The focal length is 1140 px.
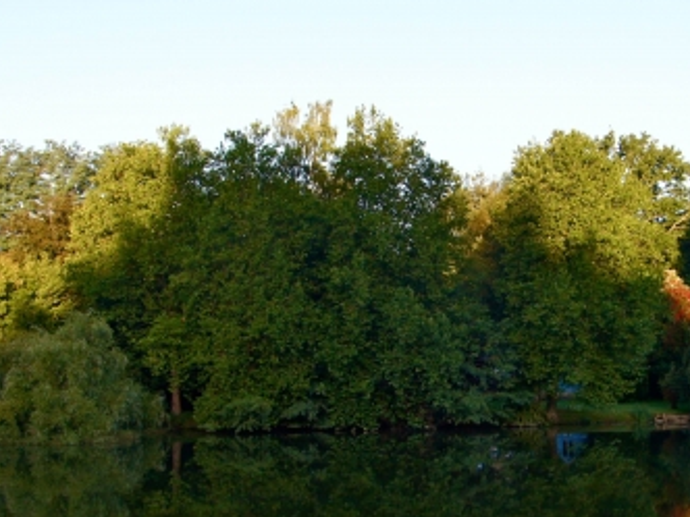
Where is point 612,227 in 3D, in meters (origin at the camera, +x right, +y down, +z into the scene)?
(10.31, -1.22, 43.37)

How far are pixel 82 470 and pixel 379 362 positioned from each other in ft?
46.4

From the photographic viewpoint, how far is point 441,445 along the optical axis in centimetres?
3718

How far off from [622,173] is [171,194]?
18.0m

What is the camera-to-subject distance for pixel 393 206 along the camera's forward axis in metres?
43.4

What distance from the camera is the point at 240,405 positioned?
138ft

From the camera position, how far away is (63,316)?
43.7 meters

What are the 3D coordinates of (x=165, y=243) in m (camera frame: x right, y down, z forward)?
(-6.95, -0.52, 45.25)

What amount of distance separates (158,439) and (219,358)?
12.2 ft

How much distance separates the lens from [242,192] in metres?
44.7

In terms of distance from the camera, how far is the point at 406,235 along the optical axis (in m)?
43.0

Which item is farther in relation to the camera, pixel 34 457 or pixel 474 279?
pixel 474 279

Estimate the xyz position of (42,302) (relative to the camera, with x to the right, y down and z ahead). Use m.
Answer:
(-11.29, 1.69, 43.79)

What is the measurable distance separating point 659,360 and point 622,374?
6.23 metres

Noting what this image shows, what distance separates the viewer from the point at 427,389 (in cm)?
4267

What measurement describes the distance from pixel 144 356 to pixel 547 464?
20098 mm

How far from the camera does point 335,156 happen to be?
151ft

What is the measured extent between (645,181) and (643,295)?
12732 millimetres

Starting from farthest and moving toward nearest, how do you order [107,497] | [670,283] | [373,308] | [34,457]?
1. [670,283]
2. [373,308]
3. [34,457]
4. [107,497]

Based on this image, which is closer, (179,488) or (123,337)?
(179,488)

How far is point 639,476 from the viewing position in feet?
89.5

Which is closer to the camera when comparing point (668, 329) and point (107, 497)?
point (107, 497)

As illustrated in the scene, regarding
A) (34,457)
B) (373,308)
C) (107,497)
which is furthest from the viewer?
(373,308)
